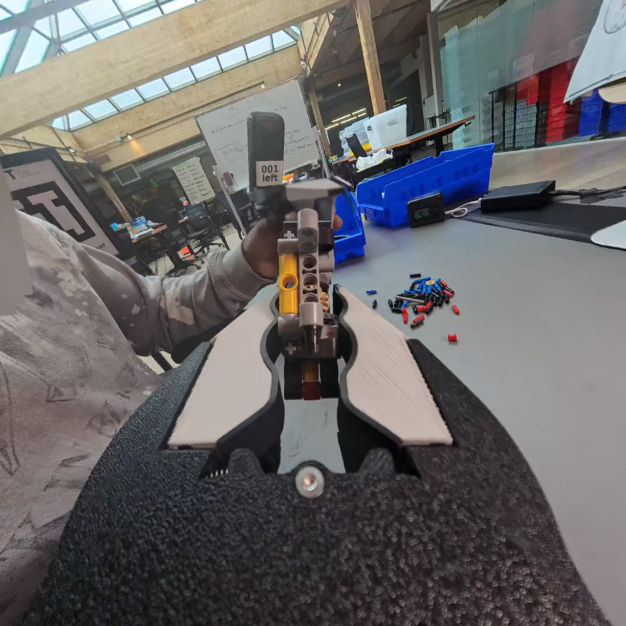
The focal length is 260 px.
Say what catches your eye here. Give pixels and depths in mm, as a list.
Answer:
- red bush (452, 337): 270 mm

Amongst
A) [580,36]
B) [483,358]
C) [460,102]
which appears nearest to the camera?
[483,358]

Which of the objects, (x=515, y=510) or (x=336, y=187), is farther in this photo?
(x=336, y=187)

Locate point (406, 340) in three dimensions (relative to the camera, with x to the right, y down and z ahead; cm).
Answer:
(3.4, 1.0, 9.5)

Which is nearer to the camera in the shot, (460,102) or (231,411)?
(231,411)

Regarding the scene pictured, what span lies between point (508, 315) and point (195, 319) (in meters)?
0.440

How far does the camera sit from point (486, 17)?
3.896 m

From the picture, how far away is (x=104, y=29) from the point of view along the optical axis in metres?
4.707

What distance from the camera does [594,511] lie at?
0.453 ft

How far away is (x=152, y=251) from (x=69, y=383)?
5236 mm

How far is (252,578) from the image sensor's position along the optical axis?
4.0 cm

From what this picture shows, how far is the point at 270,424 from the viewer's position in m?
0.071

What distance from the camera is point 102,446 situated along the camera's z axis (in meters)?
0.230

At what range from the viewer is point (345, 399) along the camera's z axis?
0.240 feet

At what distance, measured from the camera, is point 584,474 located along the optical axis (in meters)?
0.152

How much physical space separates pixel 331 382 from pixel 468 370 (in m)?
0.186

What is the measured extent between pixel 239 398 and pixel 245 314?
42 mm

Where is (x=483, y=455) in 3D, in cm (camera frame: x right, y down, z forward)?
(3.9, 3.3, 6.0)
